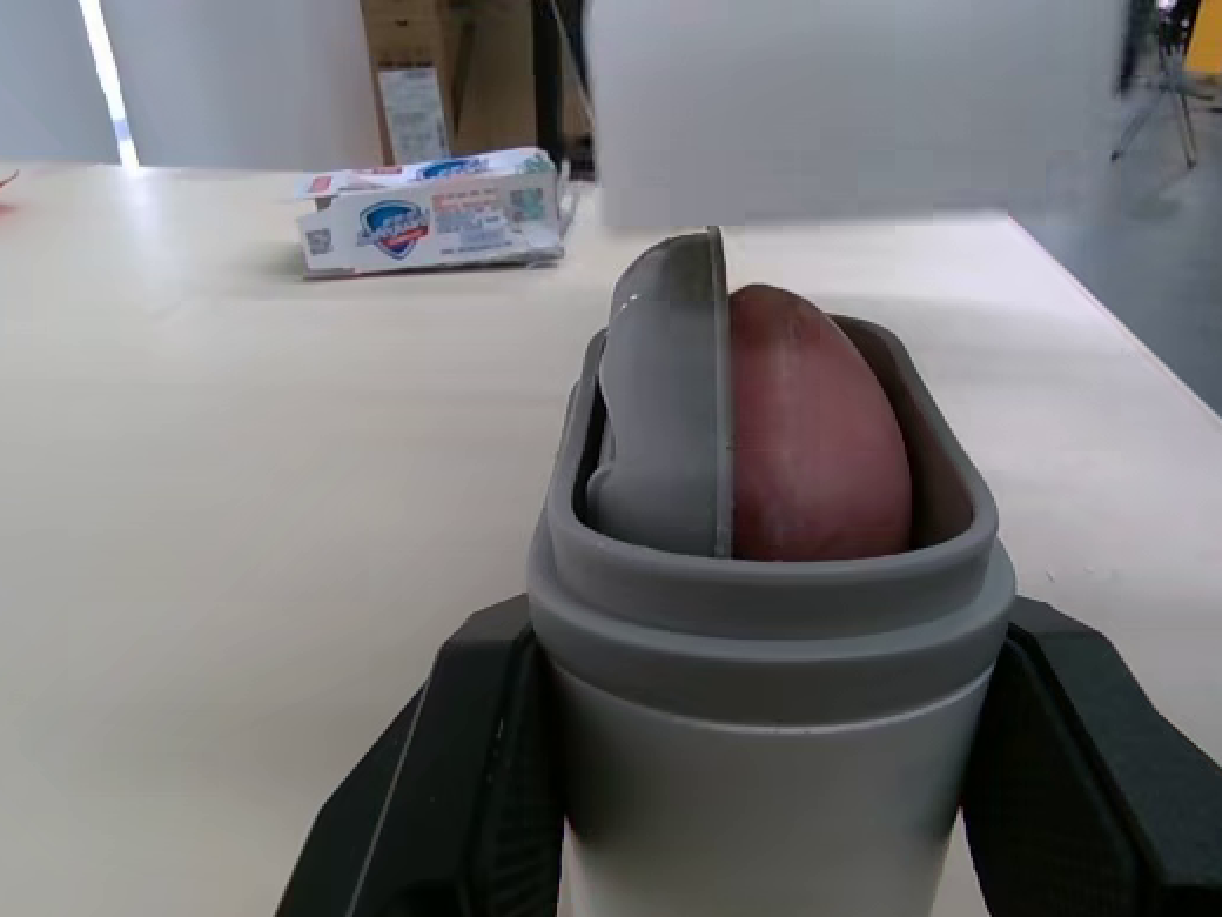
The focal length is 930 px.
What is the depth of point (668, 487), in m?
0.075
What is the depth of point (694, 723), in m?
0.071
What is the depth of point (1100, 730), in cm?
6.7
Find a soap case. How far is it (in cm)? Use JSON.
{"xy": [753, 873], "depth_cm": 7.9}
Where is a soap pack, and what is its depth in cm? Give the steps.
Pixel: (431, 210)
Edges: (299, 222), (559, 203)
Apparent span = √((559 − 299)² + (222 − 203)²) = 261 px
True span ≈ 10.8 cm
Depth = focal length × true span / apparent span = 930 × 10.8 / 261 = 38.5 cm
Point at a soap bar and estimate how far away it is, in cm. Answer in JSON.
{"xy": [823, 433], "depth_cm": 7.8}
